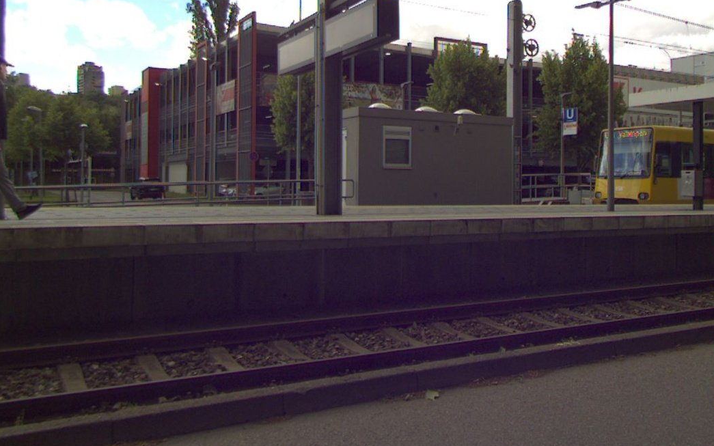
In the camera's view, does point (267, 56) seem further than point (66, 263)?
Yes

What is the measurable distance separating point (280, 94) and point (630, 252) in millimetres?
25060

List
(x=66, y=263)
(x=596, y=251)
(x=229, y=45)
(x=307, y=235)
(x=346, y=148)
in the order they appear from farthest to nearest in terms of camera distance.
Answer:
1. (x=229, y=45)
2. (x=346, y=148)
3. (x=596, y=251)
4. (x=307, y=235)
5. (x=66, y=263)

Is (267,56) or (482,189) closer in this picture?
(482,189)

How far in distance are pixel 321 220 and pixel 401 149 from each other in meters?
10.8

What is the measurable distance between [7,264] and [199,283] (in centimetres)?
200

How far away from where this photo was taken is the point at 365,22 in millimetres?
8732

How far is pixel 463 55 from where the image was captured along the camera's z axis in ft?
123

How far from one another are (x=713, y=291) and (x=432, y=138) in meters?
9.74

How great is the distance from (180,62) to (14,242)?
53.6 m

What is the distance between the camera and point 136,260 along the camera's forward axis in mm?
7568

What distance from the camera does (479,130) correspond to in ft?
64.0

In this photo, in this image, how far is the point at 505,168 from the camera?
19990mm

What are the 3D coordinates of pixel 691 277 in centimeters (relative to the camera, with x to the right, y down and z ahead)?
(516, 80, 1039)

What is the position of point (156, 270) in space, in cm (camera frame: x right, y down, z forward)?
(-227, 50, 770)

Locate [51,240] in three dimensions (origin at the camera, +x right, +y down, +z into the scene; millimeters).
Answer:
(-2928, 151, 6525)

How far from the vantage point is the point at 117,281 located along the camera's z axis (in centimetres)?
748

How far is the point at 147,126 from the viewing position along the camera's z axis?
6387 cm

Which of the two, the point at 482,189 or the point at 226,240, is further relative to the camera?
the point at 482,189

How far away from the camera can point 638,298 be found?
9.58 metres

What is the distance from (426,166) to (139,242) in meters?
12.6

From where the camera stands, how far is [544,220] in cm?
971

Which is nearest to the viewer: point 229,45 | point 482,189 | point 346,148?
point 346,148
